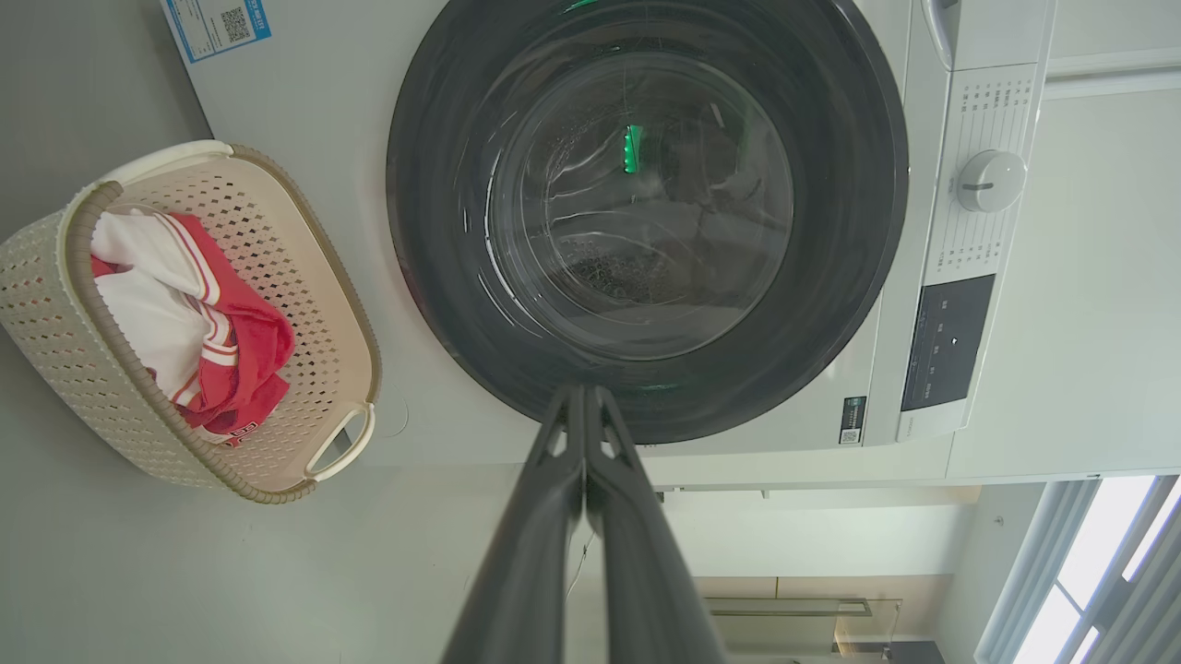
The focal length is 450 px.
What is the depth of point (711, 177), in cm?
44.3
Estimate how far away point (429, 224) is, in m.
0.440
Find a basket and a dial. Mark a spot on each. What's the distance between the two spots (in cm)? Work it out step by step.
Basket: pixel (207, 178), depth ≈ 36.2 cm
Dial: pixel (990, 187), depth ≈ 41.5 cm
Difference across the image ≈ 70.5 cm
Depth difference = 41.5 - 36.2 = 5.3 cm
Total distance = sqrt(difference across the image^2 + depth difference^2) = sqrt(70.5^2 + 5.3^2) = 70.7 cm
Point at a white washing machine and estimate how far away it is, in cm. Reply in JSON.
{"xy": [686, 187], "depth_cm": 45.4}
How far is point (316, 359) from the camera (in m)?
0.474
